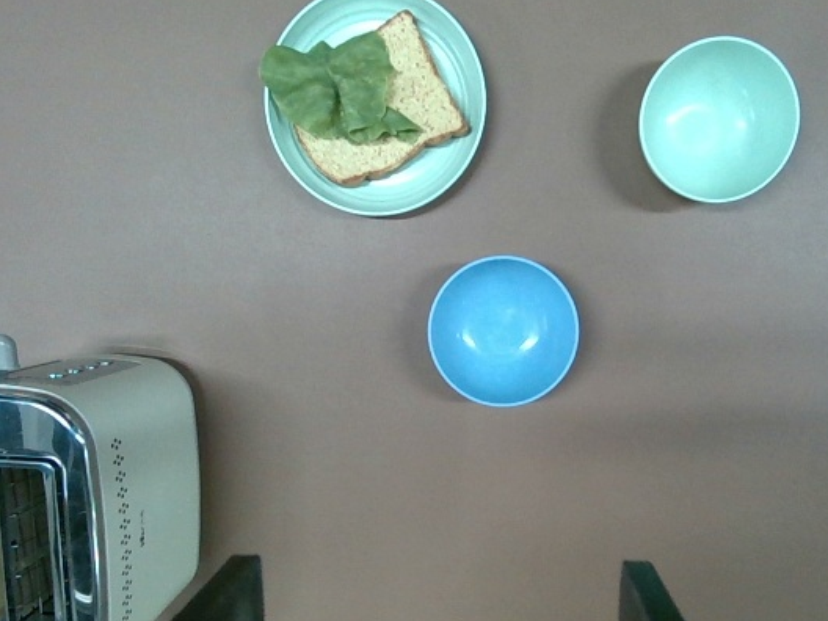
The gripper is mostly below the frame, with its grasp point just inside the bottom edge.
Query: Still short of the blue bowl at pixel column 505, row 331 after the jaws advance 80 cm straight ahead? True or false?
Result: false
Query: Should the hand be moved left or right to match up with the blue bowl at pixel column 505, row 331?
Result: right
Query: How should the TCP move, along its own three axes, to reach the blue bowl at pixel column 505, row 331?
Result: 3.4 cm to the right, 5.6 cm up, 42.6 cm forward
